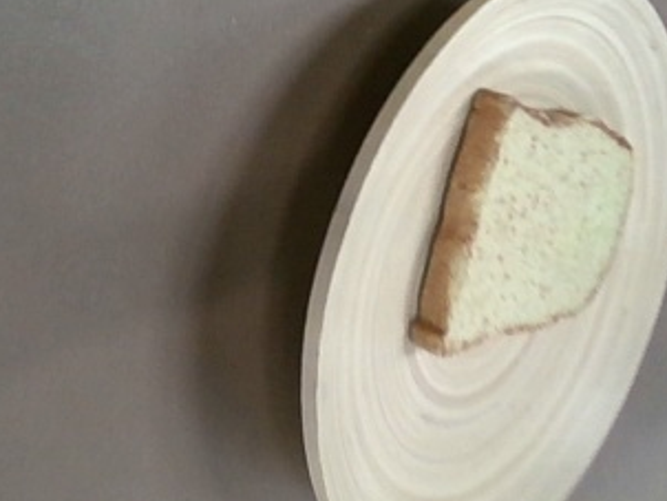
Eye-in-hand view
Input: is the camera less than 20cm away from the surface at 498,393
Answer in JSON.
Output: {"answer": false}
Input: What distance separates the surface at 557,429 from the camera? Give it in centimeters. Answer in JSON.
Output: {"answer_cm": 48}
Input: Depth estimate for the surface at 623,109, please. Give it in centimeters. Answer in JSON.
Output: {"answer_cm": 45}
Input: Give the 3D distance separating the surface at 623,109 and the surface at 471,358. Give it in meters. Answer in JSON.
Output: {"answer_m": 0.15}
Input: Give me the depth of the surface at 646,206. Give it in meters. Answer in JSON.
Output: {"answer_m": 0.48}
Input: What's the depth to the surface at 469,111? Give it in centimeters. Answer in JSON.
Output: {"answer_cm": 36}
